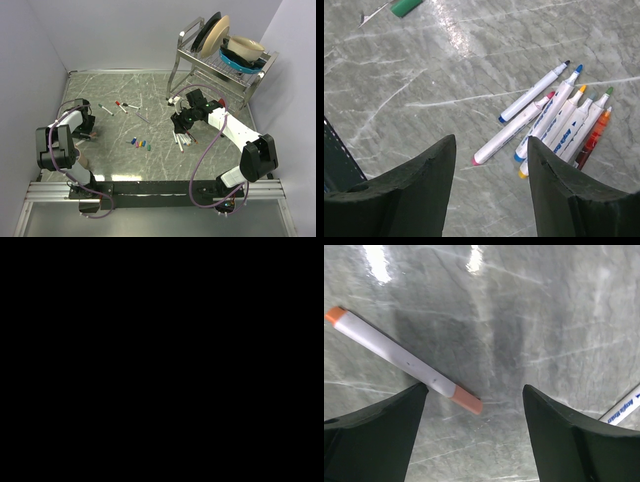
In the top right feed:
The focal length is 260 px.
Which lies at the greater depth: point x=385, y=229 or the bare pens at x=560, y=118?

bare pens at x=560, y=118

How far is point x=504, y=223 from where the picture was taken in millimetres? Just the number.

298

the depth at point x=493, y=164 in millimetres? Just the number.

282

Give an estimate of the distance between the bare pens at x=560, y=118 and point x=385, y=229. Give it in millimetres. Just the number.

202

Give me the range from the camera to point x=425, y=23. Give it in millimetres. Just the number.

260

